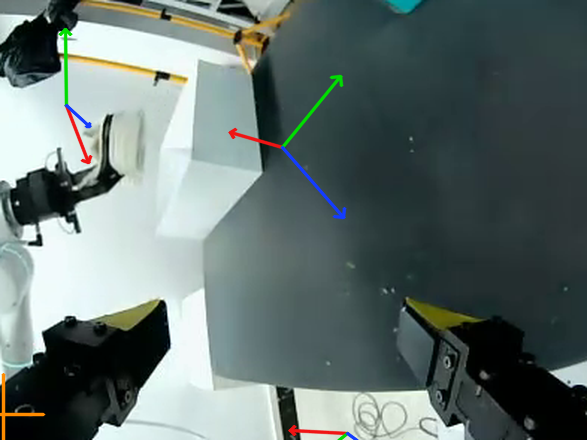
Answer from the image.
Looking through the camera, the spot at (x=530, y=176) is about 7.7 inches away.
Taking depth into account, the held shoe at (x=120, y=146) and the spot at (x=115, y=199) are 54.9 inches apart.
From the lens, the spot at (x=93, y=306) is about 52.5 inches away.
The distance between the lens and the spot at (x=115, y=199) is 61.2 inches.
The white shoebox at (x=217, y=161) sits 21.6 inches from the camera.
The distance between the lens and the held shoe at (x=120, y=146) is 14.9 inches.
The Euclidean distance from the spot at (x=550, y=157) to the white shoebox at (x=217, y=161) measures 19.8 inches.
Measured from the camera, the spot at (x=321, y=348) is 15.8 inches away.
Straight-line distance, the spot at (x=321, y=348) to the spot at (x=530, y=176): 12.8 inches.
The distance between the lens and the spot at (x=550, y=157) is 7.1 inches.
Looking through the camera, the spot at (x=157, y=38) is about 75.1 inches away.
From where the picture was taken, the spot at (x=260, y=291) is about 22.0 inches away.
